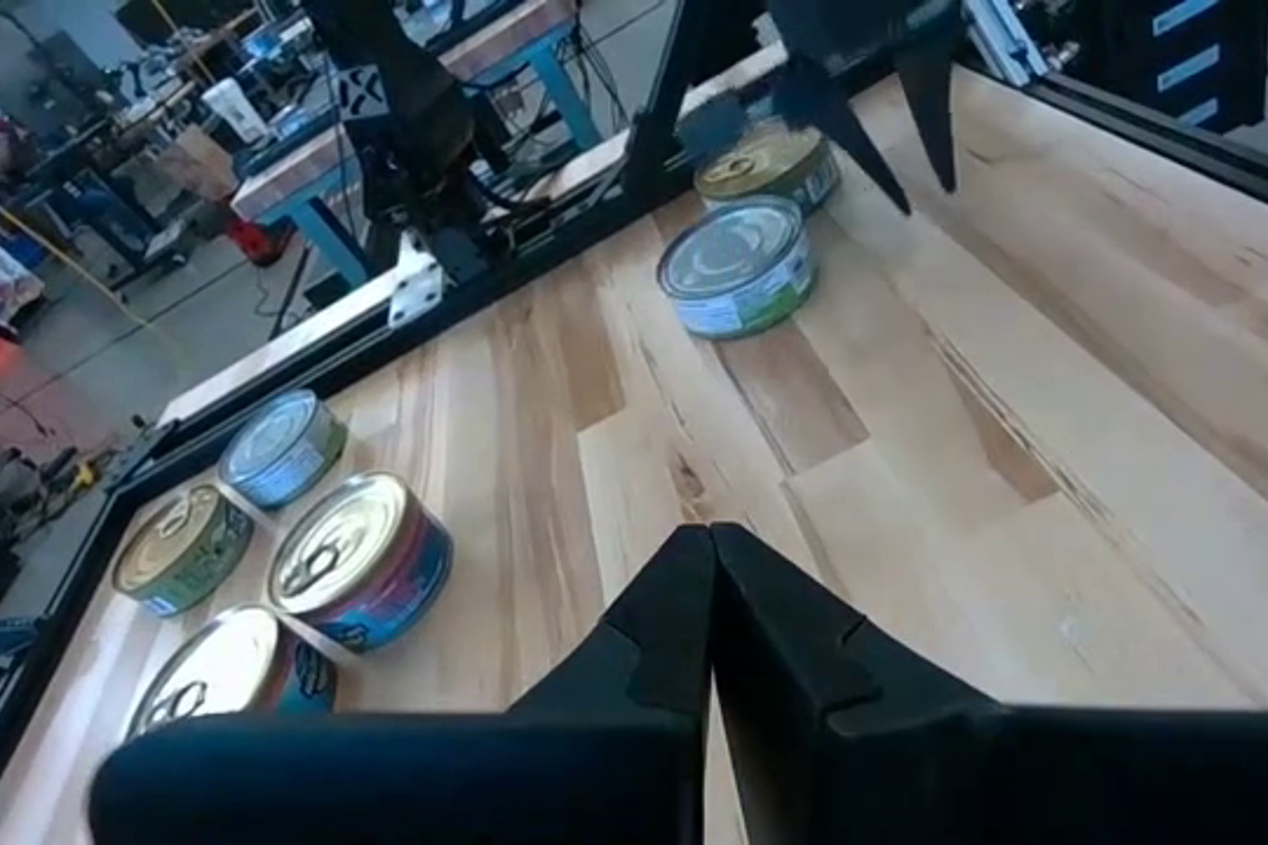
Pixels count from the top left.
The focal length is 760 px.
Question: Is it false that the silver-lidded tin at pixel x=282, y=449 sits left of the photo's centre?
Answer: no

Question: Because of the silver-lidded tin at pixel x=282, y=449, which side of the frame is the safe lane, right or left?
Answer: right

